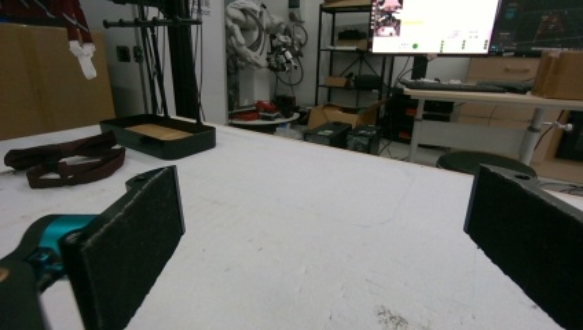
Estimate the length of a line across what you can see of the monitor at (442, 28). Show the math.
True size ≈ 58.6 cm
Endpoints: (370, 28), (492, 28)
Size in pixels = 492 - 370 = 122 px
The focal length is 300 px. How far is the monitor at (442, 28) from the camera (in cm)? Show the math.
Distance from the camera = focal length * true size / size in pixels = 300 * 58.6 / 122 = 144.1 cm
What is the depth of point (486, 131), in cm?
165.3
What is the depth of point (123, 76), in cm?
217.2
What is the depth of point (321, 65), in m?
3.375
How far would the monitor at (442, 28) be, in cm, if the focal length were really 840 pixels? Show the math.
Distance from the camera = focal length * true size / size in pixels = 840 * 58.6 / 122 = 403.5 cm
